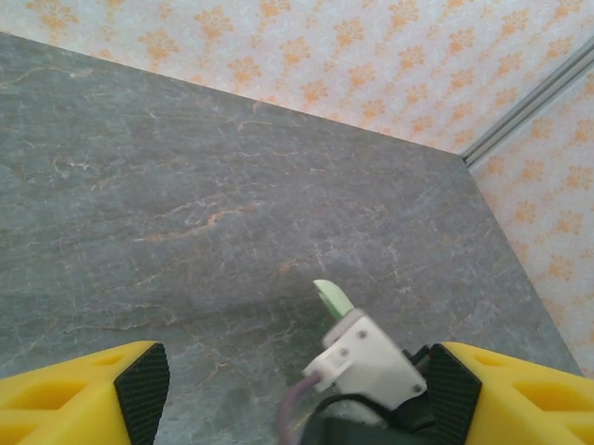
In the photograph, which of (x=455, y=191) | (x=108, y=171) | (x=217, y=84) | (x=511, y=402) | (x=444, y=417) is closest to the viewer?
(x=511, y=402)

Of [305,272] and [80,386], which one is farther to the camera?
[305,272]

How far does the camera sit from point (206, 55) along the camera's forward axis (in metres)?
0.606

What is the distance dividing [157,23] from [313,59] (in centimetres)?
26.2

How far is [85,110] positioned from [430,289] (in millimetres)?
573

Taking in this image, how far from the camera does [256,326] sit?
16.77 inches

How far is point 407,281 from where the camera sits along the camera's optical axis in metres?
0.583

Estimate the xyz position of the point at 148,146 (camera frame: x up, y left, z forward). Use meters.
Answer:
(0.105, 0.204, 0.504)

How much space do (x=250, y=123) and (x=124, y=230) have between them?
0.300m

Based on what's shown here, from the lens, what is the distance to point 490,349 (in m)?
0.584

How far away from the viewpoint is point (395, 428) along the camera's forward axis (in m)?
0.258

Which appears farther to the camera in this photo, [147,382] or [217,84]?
[217,84]

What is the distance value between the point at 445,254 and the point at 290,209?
311mm

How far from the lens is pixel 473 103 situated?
2.712 ft

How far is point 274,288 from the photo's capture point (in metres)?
0.467

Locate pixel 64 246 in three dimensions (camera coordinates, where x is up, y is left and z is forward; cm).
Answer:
(-2.5, 24.2, 37.9)

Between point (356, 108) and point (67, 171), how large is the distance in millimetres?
547

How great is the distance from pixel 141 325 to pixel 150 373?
1.049ft

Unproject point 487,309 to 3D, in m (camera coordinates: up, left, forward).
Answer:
(-0.149, -0.327, 0.636)

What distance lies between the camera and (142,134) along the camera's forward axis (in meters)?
0.511

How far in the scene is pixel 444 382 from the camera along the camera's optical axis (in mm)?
86

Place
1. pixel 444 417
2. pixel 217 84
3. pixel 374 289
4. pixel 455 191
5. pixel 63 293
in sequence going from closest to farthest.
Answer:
pixel 444 417, pixel 63 293, pixel 374 289, pixel 217 84, pixel 455 191

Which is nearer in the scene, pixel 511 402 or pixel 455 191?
pixel 511 402
